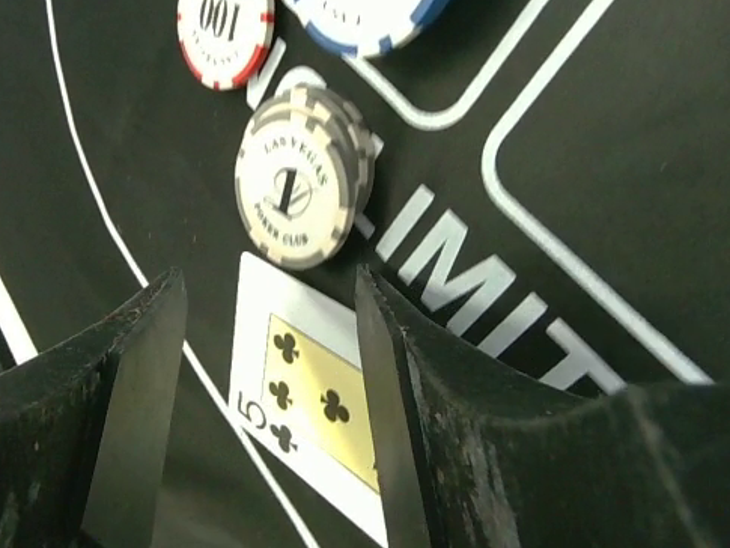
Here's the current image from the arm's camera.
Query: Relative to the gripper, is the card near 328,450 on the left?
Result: no
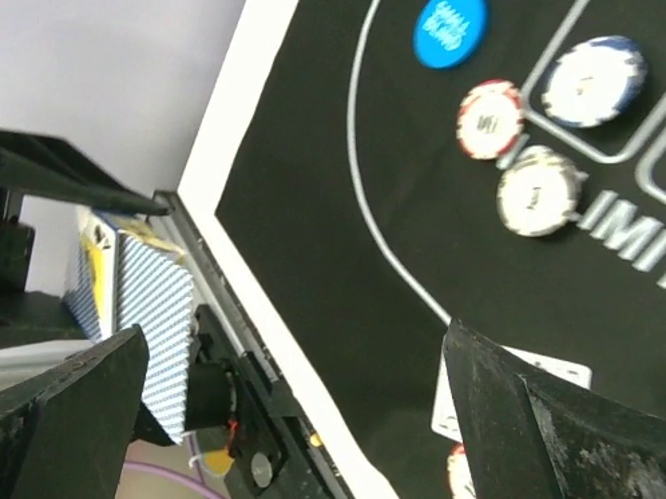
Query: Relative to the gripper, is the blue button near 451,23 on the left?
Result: no
